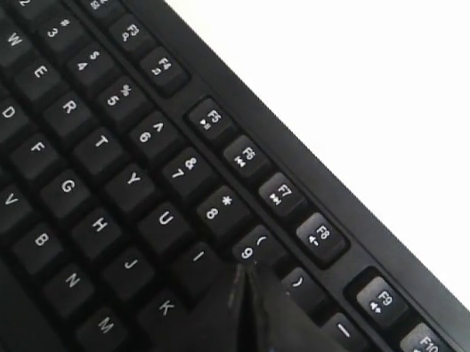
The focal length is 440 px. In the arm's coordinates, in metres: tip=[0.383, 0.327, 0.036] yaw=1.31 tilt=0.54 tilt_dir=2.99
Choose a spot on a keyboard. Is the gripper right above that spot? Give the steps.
Keyboard: pixel (90, 159)
Going straight down, the gripper lands at: (247, 310)
Gap right in the picture ≈ -0.058 m
Gap up in the picture ≈ 0.052 m
Picture right, in the arm's axes = (cos(yaw), sin(yaw)) = (cos(1.31), sin(1.31)) = (0.258, 0.966)
Picture up, in the arm's axes = (-sin(yaw), cos(yaw)) = (-0.966, 0.258)
Move = gap right × picture right + gap up × picture up = -0.058 × (0.258, 0.966) + 0.052 × (-0.966, 0.258) = (-0.065, -0.043) m
Goal = tip + move = (0.383, 0.327) + (-0.065, -0.043) = (0.318, 0.284) m
Length of the move = √((-0.065)² + (-0.043)²) = 0.078 m
Lined up (within 0.02 m)? 0.078 ≥ 0.02, so no
